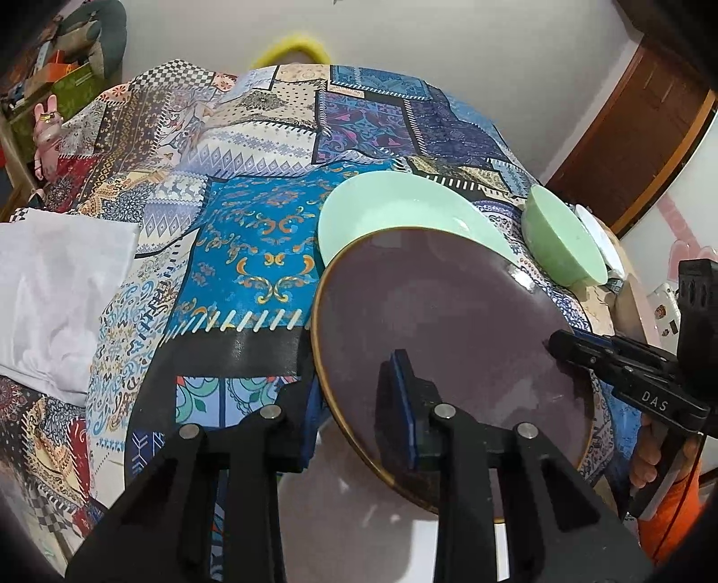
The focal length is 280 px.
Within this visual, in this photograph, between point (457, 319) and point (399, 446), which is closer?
point (399, 446)

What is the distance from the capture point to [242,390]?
131 millimetres

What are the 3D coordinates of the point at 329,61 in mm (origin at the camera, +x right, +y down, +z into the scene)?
(-146, -1102, 984)

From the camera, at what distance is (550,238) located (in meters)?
0.222

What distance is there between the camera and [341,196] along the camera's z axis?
8.14 inches

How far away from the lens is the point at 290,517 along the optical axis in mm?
94

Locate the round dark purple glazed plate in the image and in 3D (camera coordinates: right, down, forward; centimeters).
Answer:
(449, 323), at (5.7, 2.1, 16.8)

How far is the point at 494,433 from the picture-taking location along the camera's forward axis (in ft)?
0.230

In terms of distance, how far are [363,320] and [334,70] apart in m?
0.682

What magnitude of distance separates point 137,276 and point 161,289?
65mm

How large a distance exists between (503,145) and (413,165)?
1.657ft

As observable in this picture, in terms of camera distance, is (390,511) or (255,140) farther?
(255,140)

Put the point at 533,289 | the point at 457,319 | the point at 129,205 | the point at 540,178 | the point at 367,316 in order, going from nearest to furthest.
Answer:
the point at 367,316 < the point at 457,319 < the point at 533,289 < the point at 129,205 < the point at 540,178

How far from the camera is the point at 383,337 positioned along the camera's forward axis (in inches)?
5.37

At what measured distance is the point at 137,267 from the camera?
0.239 metres

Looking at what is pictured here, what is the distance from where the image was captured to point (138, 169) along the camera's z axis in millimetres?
386

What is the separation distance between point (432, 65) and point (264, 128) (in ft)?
4.321

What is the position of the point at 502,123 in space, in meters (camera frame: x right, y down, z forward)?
(0.970, -1.137, 1.443)
